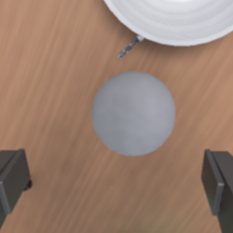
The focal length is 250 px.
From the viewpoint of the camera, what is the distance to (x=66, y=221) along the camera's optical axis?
0.267 metres

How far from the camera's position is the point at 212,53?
0.574ft

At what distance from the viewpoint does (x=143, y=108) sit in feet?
0.468

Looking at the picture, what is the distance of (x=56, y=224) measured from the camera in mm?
270

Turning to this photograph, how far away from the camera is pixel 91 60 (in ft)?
0.600

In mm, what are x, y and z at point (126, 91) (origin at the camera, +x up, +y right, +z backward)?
(15, 6, -145)

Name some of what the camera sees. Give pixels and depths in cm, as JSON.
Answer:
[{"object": "bolt", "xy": [131, 45], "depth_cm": 17.1}, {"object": "ball", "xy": [133, 113], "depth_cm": 14.2}]

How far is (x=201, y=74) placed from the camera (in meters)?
0.184

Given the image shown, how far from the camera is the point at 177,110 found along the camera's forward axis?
0.200 m

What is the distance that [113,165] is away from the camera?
23.0cm

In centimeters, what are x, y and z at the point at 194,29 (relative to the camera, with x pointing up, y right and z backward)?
(5.5, 4.9, -14.7)
